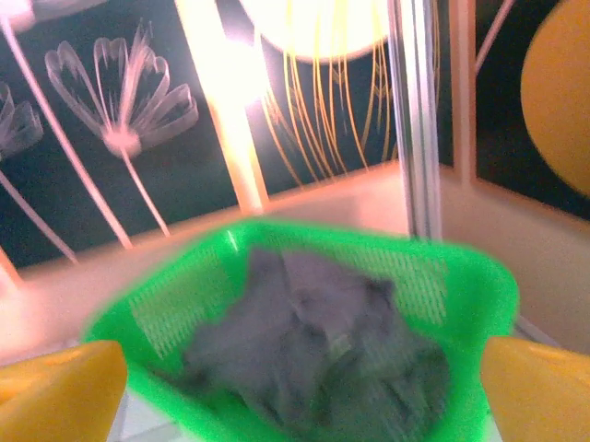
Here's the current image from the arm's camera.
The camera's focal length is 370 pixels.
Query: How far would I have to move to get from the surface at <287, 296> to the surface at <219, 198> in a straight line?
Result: ~19.3 cm
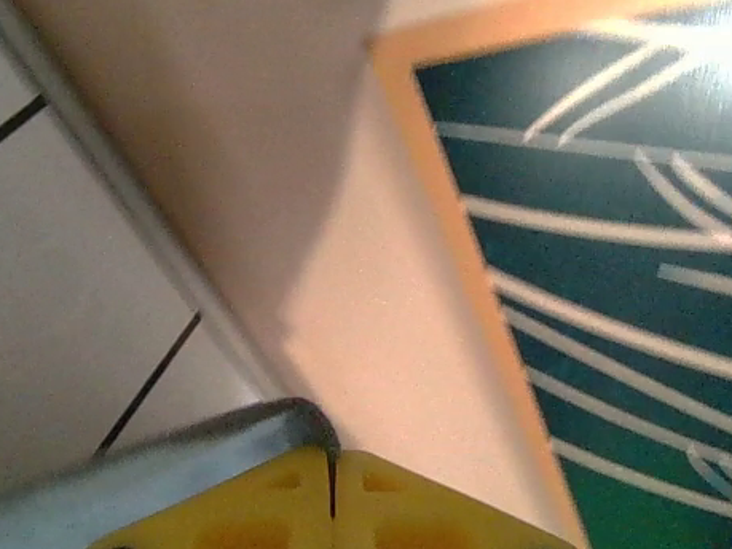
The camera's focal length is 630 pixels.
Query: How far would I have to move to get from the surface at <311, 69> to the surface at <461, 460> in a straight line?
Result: ~20.0 cm
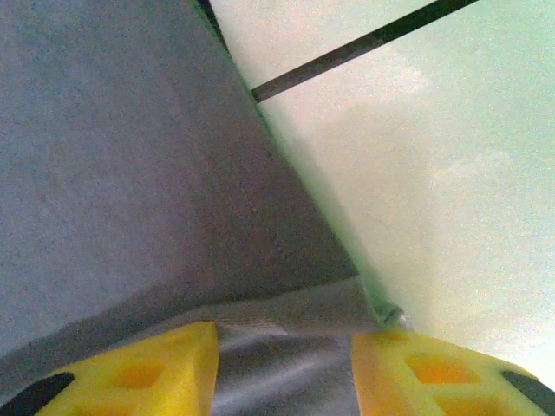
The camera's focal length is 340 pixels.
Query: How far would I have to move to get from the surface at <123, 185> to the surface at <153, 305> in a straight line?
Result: ~4.0 cm
